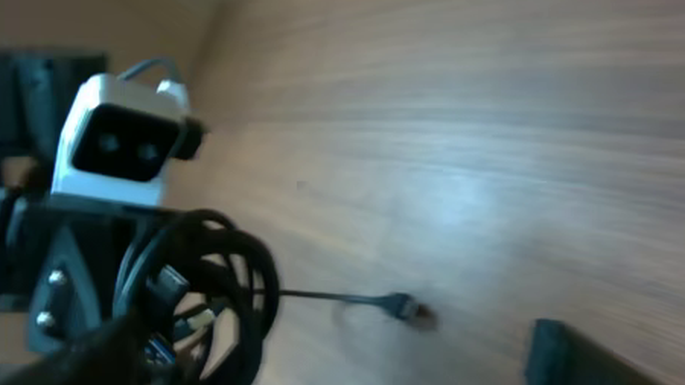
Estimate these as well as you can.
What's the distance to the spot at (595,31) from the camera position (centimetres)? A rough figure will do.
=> That's 37 centimetres.
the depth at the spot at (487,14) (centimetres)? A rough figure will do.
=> Somewhere near 46 centimetres.
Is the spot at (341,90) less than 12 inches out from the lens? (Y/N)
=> N
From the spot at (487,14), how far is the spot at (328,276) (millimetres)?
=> About 297 millimetres, straight-line.
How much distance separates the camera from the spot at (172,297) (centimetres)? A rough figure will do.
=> 21 centimetres.
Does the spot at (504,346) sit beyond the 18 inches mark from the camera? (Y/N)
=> N
